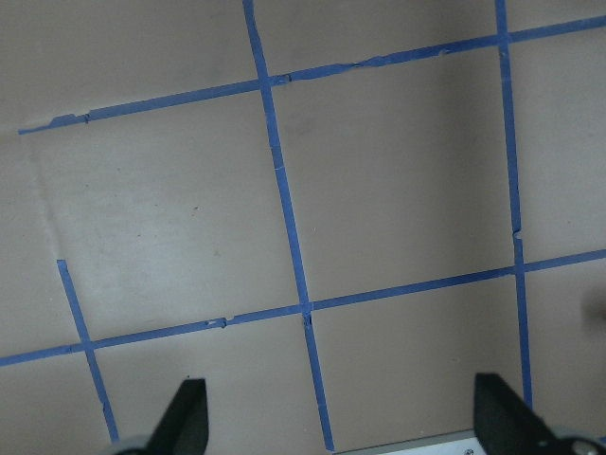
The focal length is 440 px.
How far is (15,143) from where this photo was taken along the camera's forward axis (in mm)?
439

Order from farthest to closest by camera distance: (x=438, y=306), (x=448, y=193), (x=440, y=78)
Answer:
(x=438, y=306), (x=448, y=193), (x=440, y=78)

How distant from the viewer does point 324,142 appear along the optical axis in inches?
17.68

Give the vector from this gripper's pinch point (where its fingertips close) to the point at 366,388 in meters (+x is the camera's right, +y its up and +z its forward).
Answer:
(0.062, -0.130, 0.359)

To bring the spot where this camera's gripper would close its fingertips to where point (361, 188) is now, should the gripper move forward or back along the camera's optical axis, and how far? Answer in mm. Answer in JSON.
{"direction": "forward", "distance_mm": 301}

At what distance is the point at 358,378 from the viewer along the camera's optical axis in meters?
0.517

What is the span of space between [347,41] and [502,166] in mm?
205

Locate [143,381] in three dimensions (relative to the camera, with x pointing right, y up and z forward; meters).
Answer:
(-0.186, -0.176, 0.507)

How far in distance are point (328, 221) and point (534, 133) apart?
23.2 centimetres

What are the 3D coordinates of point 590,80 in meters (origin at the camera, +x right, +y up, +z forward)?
(0.289, 0.151, 0.442)

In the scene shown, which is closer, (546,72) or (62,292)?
(546,72)

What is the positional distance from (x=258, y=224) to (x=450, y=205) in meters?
0.206

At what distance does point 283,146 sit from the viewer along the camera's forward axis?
44.9cm

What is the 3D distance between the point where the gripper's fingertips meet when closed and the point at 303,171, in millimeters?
318

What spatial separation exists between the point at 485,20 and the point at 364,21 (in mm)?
118

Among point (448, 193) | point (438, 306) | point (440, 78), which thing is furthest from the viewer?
point (438, 306)

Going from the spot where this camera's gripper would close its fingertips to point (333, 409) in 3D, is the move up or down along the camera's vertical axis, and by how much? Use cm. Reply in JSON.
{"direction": "down", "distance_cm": 15.7}

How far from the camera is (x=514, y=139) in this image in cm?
45.4

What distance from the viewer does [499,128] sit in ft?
1.480

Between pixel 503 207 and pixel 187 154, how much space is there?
337 mm

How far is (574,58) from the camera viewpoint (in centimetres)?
43.6

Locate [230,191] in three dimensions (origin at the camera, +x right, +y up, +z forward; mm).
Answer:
(-77, 39, 458)

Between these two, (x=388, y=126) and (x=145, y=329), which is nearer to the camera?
(x=388, y=126)

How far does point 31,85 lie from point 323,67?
285 millimetres

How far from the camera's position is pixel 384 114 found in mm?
444

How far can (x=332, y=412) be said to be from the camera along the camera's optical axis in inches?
20.74

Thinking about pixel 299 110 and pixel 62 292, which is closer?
pixel 299 110
